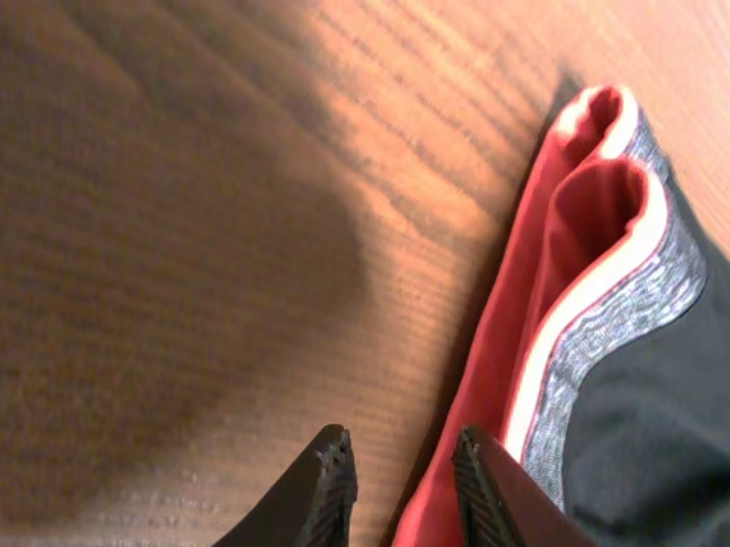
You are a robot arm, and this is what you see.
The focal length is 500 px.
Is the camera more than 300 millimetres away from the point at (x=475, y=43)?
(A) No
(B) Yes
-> (A) No
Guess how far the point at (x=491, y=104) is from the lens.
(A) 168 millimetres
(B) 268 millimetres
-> (A) 168 millimetres
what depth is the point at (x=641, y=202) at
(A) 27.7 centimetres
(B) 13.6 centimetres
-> (B) 13.6 centimetres
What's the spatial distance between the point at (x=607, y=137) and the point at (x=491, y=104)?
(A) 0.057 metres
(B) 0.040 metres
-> (B) 0.040 metres
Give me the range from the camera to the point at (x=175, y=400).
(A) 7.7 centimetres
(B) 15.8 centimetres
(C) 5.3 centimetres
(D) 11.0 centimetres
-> (D) 11.0 centimetres
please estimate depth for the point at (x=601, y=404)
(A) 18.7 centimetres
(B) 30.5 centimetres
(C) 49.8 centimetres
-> (A) 18.7 centimetres
